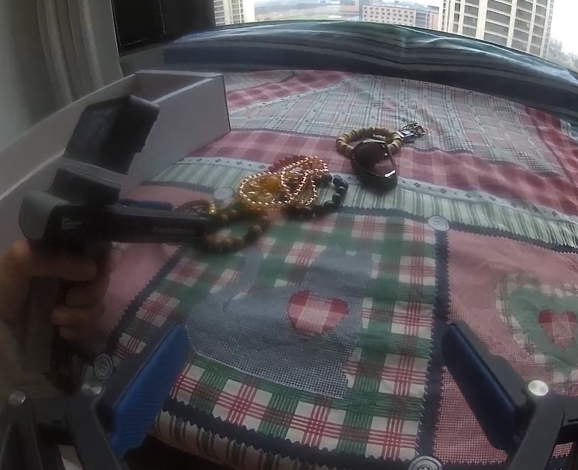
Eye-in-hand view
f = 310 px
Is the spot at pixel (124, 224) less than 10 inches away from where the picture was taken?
yep

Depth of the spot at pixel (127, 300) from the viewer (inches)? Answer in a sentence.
Along the camera's viewing axis, the spot at pixel (127, 300) is 10 inches out.

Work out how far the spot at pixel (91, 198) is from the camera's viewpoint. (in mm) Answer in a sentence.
In this image, the depth of the spot at pixel (91, 198) is roughly 167 millimeters.

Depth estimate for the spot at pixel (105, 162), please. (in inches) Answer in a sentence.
Relative to the camera, the spot at pixel (105, 162) sits at a depth of 7 inches.

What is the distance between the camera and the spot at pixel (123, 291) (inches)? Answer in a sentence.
The camera sees the spot at pixel (123, 291) at a depth of 10 inches.

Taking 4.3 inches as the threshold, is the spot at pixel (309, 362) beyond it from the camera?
yep

